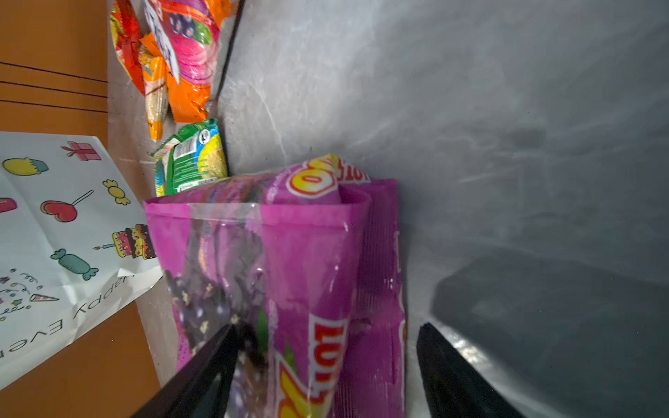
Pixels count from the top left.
which one closer to gripper, the green-white bag seen at (x=192, y=159) or the purple grape bag seen at (x=289, y=271)? Answer in a sentence.
=> Go with the purple grape bag.
